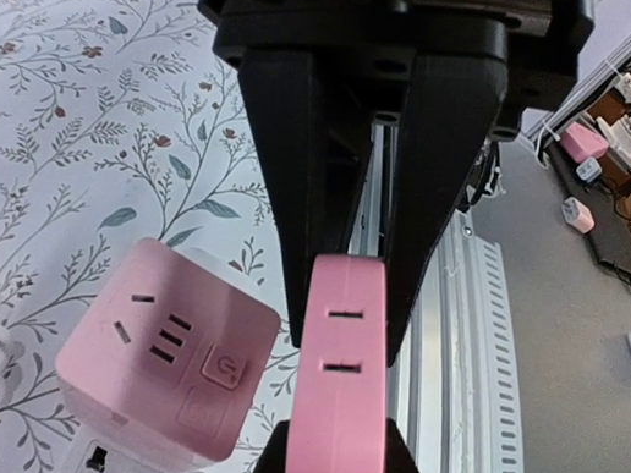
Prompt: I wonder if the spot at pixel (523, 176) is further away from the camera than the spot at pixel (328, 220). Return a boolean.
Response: True

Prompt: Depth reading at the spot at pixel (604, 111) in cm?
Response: 104.3

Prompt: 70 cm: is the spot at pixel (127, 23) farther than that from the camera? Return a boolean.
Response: False

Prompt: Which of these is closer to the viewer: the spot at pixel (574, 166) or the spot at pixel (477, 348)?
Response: spot at pixel (477, 348)

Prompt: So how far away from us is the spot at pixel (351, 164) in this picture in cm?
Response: 13.4

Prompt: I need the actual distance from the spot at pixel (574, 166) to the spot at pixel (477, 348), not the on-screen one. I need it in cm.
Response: 54.2

